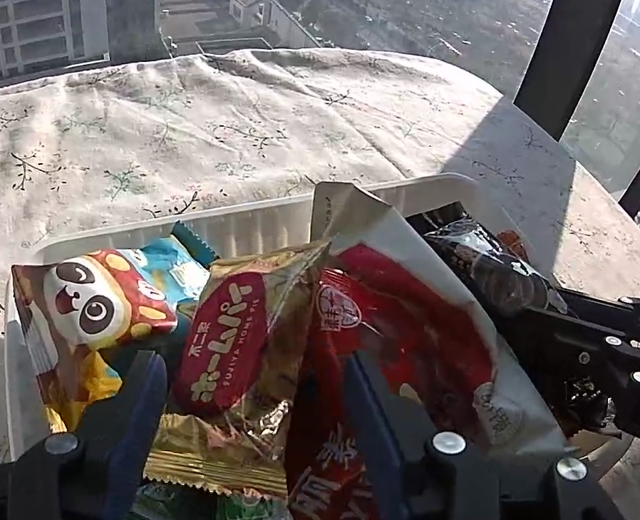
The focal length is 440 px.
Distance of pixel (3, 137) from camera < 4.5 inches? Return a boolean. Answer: False
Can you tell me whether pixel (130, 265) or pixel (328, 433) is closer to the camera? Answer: Pixel (328, 433)
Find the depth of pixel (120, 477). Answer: 3 inches
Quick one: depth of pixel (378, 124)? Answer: 14 inches
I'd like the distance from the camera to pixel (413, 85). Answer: 17 inches
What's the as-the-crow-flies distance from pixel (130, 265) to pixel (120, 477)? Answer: 4 inches
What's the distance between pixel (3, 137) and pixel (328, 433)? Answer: 12 inches
